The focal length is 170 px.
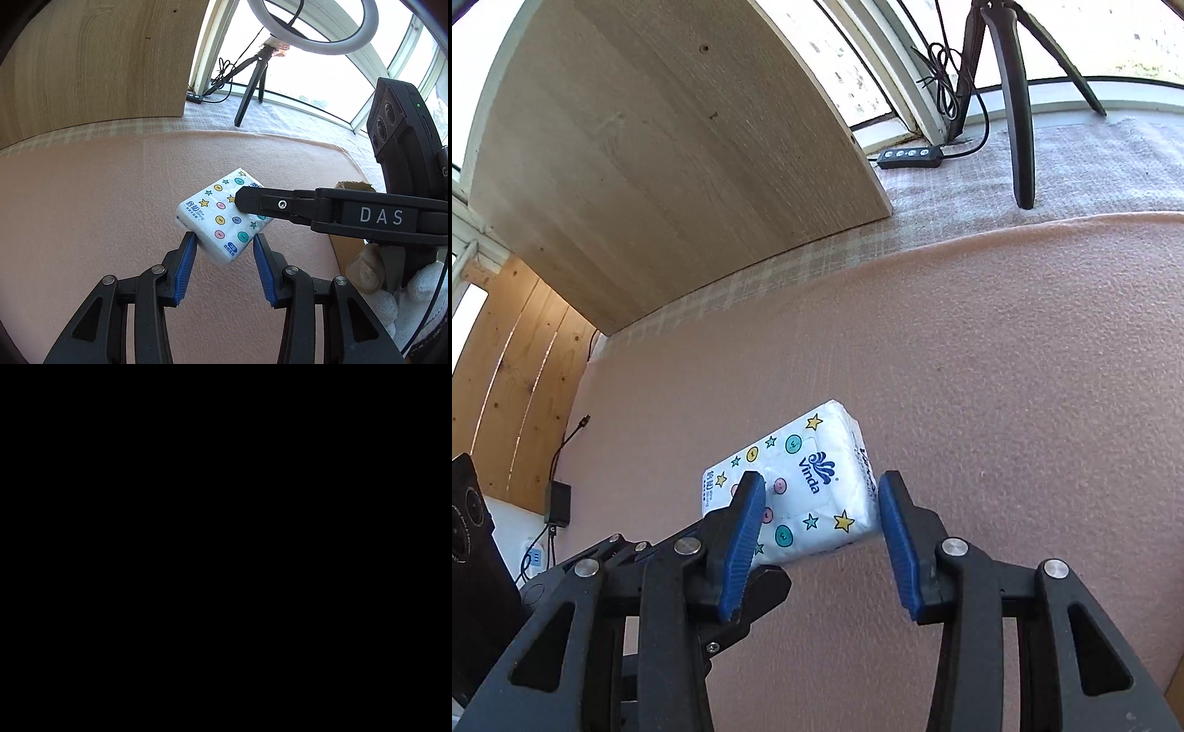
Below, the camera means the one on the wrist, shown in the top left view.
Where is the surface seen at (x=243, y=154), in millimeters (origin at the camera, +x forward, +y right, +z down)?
(290, 31, -61)

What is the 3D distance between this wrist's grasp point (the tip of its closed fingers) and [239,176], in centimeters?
5.0

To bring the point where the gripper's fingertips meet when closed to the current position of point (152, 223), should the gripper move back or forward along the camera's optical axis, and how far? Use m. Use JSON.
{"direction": "forward", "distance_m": 0.049}

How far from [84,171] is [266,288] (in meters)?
0.254

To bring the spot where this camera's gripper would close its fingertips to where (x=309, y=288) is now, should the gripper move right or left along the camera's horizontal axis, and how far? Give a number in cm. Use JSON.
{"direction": "right", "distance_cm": 3.8}

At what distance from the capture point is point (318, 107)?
619mm

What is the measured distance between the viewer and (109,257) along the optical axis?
0.141 m

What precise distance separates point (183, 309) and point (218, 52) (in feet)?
1.534

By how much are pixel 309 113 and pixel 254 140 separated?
43.1 cm

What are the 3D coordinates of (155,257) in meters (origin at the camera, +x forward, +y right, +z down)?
(0.159, -0.073, 0.070)

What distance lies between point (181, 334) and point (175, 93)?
0.349 meters

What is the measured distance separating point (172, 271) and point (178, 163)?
7.32 inches

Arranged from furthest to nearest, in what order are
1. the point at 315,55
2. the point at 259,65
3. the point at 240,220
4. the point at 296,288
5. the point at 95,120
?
1. the point at 315,55
2. the point at 259,65
3. the point at 95,120
4. the point at 240,220
5. the point at 296,288

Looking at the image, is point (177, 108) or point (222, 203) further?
point (177, 108)

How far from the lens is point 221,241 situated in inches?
4.28

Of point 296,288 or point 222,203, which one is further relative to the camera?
point 222,203

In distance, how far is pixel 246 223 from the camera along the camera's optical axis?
12.0 centimetres

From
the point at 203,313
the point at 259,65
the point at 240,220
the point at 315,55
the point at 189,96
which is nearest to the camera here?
the point at 240,220

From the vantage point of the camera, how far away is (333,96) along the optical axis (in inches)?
22.62

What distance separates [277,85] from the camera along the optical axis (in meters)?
0.485

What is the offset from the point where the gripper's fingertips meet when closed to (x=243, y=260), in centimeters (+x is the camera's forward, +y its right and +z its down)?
(5.7, 2.3, 4.7)

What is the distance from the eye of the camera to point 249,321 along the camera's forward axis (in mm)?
146

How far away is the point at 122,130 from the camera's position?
0.243 m

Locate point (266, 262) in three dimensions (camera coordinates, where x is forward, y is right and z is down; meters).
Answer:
(0.084, 0.022, 0.038)

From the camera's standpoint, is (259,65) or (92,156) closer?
(92,156)

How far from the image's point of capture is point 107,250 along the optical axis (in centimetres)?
14.4
